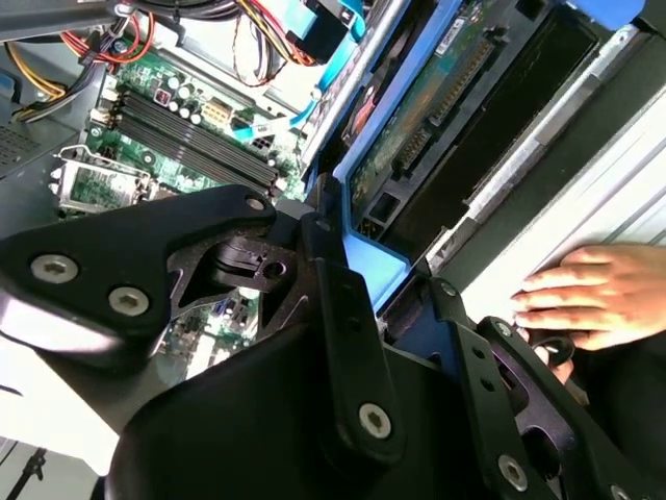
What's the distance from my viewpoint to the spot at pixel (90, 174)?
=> 338 mm
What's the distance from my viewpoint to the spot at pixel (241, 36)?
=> 298 mm
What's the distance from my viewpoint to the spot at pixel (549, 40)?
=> 110 mm
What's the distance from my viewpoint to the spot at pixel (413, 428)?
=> 76 mm
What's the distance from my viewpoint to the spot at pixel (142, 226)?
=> 82 mm
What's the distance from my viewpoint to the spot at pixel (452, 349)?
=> 96 mm
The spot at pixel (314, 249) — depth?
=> 107 mm
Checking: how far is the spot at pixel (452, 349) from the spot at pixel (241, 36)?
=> 285 mm
